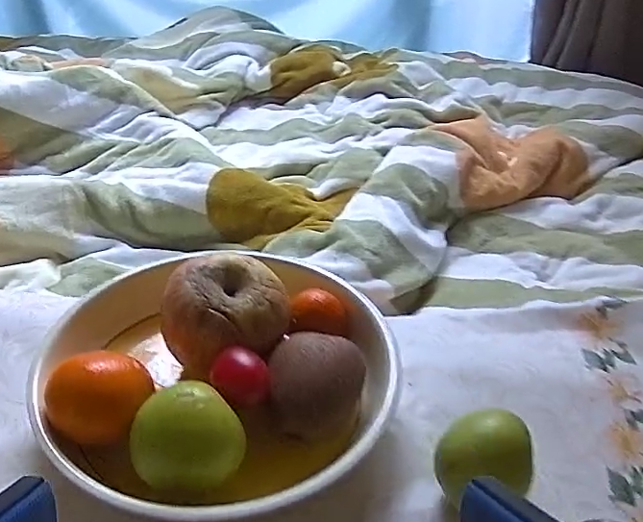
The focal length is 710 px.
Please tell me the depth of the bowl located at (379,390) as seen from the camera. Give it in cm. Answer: 35.7
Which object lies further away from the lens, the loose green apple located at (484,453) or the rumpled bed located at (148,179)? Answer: rumpled bed
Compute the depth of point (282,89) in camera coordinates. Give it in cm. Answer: 115.2
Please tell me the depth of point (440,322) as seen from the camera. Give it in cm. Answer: 45.6
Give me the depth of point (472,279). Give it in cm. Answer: 77.7
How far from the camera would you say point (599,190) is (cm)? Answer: 89.5
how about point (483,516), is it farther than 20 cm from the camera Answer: No.
